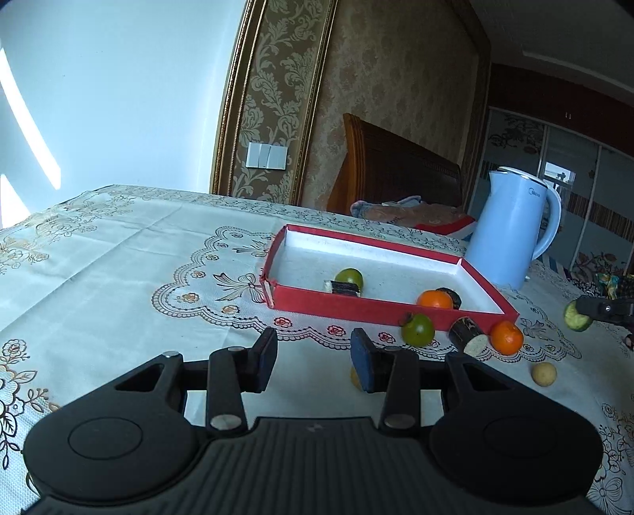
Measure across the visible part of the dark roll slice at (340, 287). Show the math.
Real span ~ 3.2 cm
Edge pixels: (328, 286), (359, 290)
Span in pixels = sqrt((359 - 328)**2 + (290 - 286)**2) = 31 px
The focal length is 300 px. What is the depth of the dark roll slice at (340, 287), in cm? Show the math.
Depth = focal length * real span / span in pixels = 300 * 3.2 / 31 = 31.0 cm
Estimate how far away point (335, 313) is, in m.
0.299
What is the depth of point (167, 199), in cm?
59.8
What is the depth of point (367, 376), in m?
0.104
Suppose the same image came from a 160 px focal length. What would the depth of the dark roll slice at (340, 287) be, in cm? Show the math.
Depth = focal length * real span / span in pixels = 160 * 3.2 / 31 = 16.5 cm
